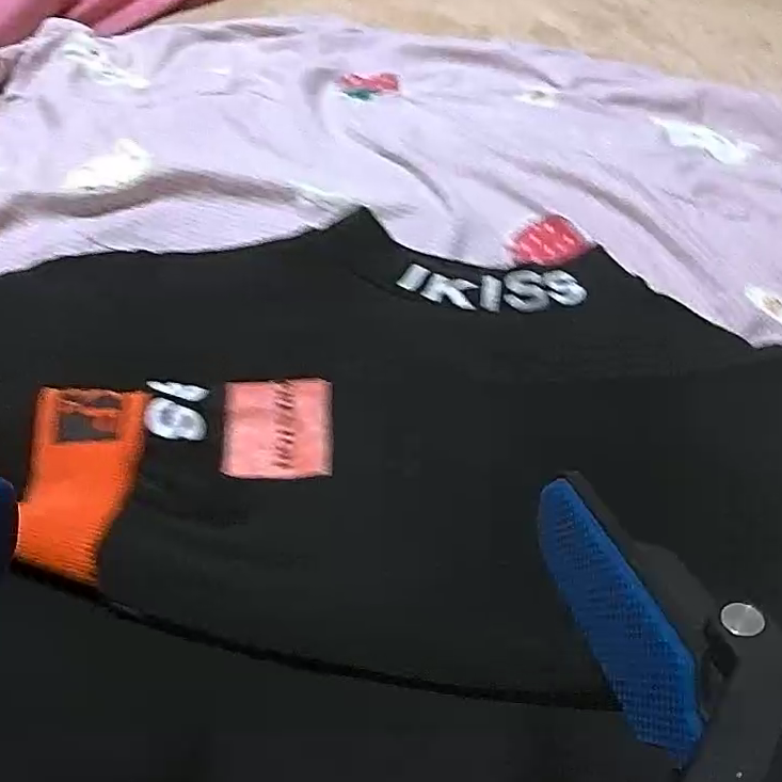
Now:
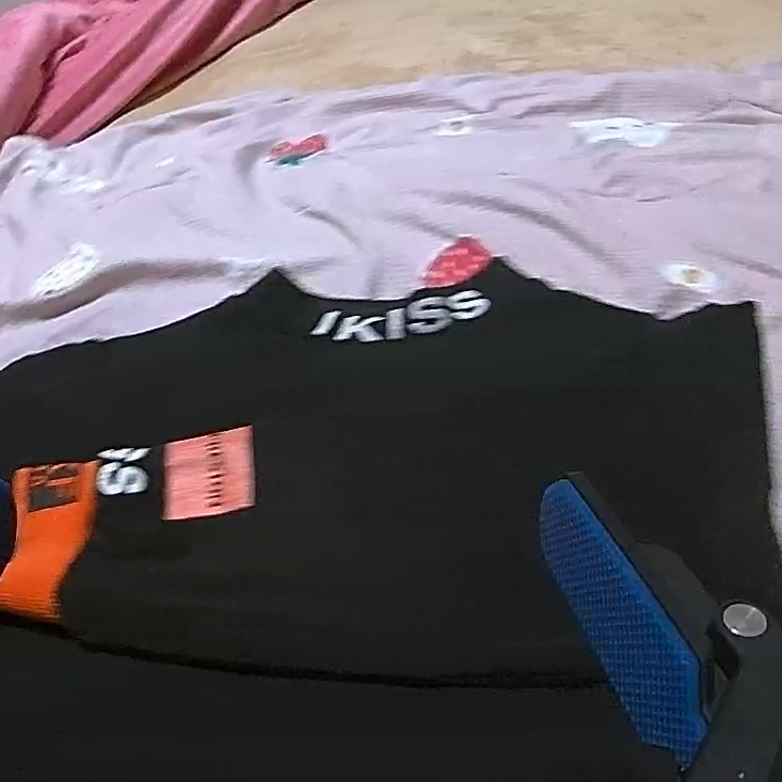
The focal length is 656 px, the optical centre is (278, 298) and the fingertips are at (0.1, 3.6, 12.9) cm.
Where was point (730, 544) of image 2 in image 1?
out of view
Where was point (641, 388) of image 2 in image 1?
[736, 414]
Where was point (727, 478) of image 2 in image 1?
out of view
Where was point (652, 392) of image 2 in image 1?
[747, 419]
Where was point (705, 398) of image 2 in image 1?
out of view
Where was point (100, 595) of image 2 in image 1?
[142, 558]
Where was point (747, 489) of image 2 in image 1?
out of view
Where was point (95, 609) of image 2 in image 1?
[135, 574]
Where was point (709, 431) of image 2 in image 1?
out of view
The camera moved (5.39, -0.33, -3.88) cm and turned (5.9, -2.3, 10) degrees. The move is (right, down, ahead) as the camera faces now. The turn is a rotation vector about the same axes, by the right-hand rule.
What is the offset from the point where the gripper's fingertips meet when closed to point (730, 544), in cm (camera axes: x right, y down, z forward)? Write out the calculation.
Match in image 1: out of view, so can't triangulate
Estimated depth ≈ 18.6 cm
Right of the camera ≈ 16.6 cm
Down from the camera ≈ 9.0 cm
From the fingertips = (right, down, depth) - fingertips = (16.6, 9.0, 18.6) - (0.1, 3.6, 12.9) = (16.5, 5.4, 5.7) cm
Between the fingers? no
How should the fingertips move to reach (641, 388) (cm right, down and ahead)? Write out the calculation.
Match in image 1: (736, 414)
Lens distortion: too large to triangulate
Estimated depth ≈ 25.5 cm
Right of the camera ≈ 16.0 cm
Down from the camera ≈ 4.0 cm
From the fingertips = (right, down, depth) - fingertips = (16.0, 4.0, 25.5) - (0.1, 3.6, 12.9) = (15.9, 0.4, 12.6) cm
Between the fingers? no
